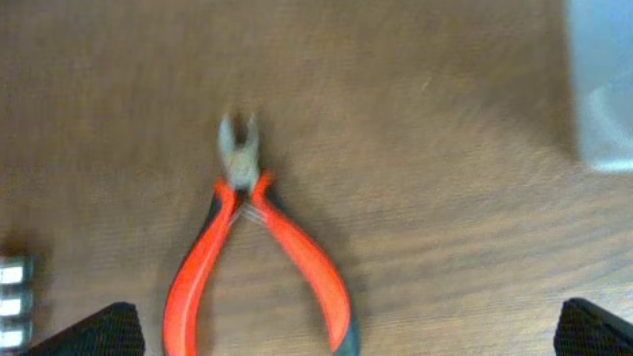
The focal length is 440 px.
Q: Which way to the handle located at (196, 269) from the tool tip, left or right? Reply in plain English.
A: Easy: left.
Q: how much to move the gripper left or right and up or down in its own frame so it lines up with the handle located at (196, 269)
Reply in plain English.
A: The gripper should go 2.4 in left and 1.5 in down.
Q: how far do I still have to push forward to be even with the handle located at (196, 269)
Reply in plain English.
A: 2.6 in forward.
